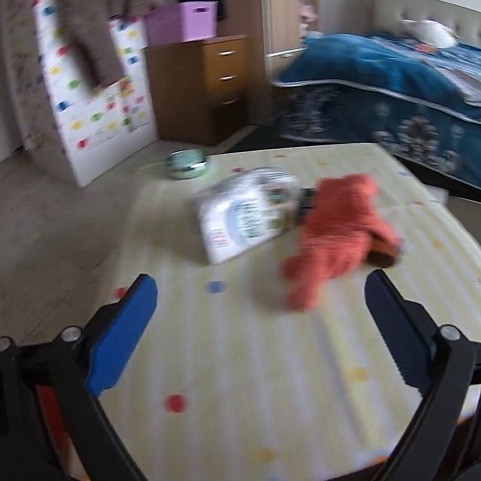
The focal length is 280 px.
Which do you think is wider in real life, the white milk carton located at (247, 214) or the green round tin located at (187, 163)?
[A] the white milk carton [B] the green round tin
A

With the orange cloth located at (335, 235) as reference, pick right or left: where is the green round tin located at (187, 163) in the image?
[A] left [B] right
A

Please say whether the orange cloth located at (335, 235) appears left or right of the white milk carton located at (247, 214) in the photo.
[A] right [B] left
A

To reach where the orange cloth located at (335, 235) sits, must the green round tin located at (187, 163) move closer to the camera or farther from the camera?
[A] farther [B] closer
B

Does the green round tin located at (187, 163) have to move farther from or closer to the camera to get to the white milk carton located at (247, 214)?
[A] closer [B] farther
A

